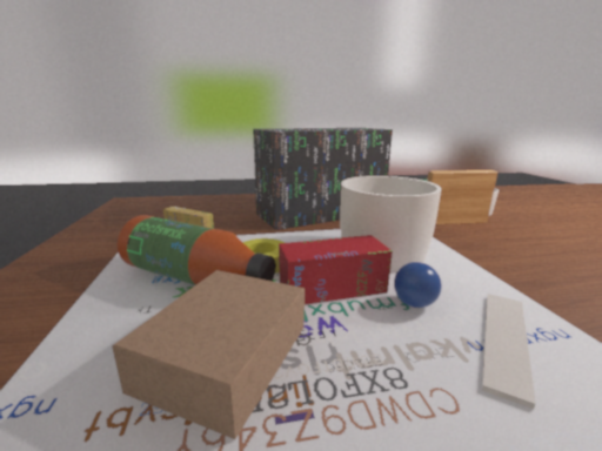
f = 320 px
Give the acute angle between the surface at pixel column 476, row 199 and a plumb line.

0°.

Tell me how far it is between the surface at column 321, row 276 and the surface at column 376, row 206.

10 centimetres.

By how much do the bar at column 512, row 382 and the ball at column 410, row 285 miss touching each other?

4 centimetres.

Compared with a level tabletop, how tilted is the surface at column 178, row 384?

90°.

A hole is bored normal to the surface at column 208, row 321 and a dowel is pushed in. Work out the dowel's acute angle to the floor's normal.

0°.

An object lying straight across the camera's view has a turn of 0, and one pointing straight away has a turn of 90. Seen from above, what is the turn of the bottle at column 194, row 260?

26°.

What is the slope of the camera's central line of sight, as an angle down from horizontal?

19°.

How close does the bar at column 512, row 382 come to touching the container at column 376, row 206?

7 centimetres.

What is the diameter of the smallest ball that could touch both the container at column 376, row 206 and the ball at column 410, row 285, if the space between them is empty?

4 centimetres.

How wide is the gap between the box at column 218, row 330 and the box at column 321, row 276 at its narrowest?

2 centimetres.

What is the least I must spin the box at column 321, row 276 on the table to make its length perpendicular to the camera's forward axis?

15°.

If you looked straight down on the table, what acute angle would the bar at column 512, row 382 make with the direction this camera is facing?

30°.

